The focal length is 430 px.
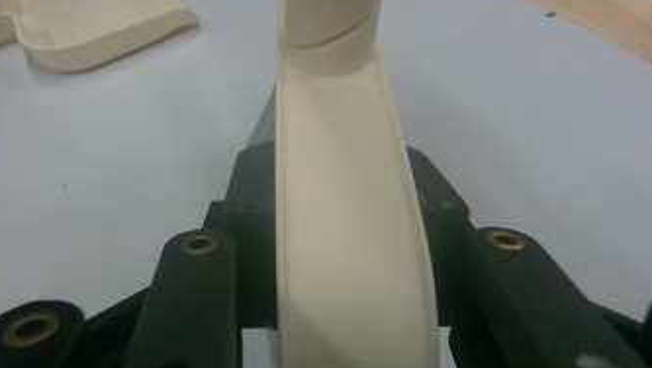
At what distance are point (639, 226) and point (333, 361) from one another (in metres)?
0.162

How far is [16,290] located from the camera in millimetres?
162

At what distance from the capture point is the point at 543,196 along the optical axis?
0.595ft

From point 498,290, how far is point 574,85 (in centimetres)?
19.9

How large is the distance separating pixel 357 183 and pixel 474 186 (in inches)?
4.81

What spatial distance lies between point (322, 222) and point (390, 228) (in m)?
0.012

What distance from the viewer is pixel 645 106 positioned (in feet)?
0.694

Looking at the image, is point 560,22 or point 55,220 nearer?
point 55,220

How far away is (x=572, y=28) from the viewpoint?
0.253m

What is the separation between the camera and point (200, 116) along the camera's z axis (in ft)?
0.725

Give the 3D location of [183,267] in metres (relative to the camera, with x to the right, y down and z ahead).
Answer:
(-0.023, 0.013, 0.067)

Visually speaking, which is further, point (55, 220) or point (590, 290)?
point (55, 220)

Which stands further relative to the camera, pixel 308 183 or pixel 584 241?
pixel 584 241

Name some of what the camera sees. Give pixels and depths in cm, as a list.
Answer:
- dustpan (81, 16): 28.8 cm

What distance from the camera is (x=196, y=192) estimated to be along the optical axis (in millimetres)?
189

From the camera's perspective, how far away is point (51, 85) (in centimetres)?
24.5

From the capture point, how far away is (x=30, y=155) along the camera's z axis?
0.684 feet

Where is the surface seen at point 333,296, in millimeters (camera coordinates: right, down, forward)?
(1, 18, 66)
